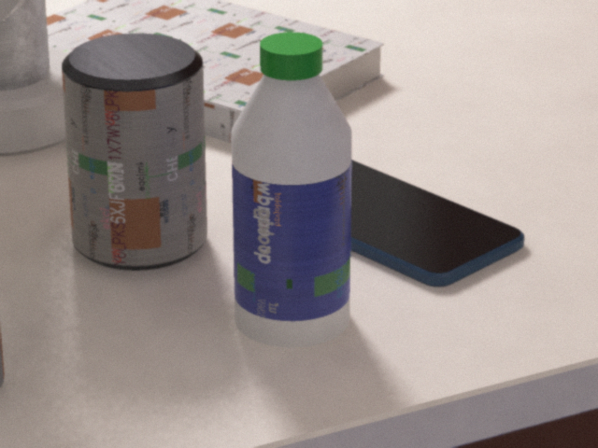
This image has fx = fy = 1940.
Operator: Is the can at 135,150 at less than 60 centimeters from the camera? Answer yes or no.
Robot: no
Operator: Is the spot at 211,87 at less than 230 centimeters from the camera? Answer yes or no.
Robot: yes
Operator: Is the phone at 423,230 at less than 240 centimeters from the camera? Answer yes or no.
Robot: yes
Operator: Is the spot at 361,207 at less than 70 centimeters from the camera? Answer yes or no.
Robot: no
